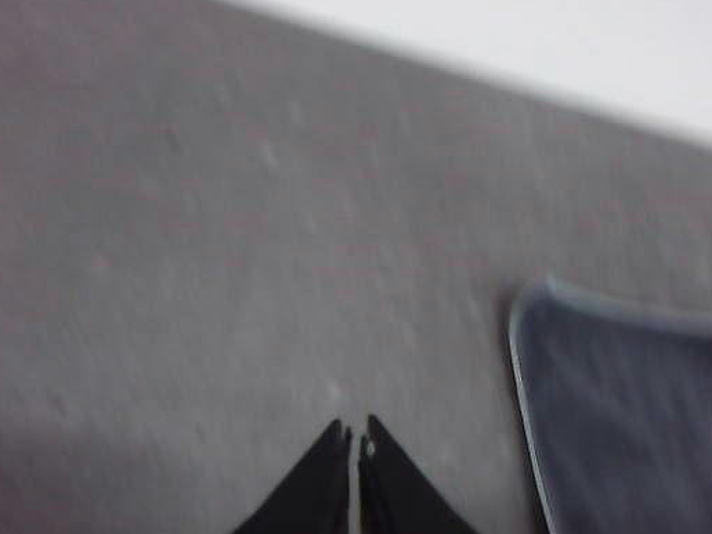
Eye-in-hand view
From where this photo was taken, how far away is pixel (126, 320)?
Options: 0.806 metres | 0.375 metres
0.375 metres
From where this photo was taken, how far away is pixel (83, 141)?
Options: 0.464 metres | 0.912 metres | 0.236 metres
0.464 metres
From where this photo was taken, how far away is pixel (638, 306)?
Options: 0.162 metres | 0.295 metres | 0.537 metres
0.537 metres
From where this photo was taken, how far away is pixel (492, 33)?
Options: 0.334 metres | 0.709 metres | 1.508 metres | 0.157 metres
0.709 metres
From where this photo was taken, how far away is pixel (382, 8)?
Options: 1.314 metres | 0.691 metres
0.691 metres
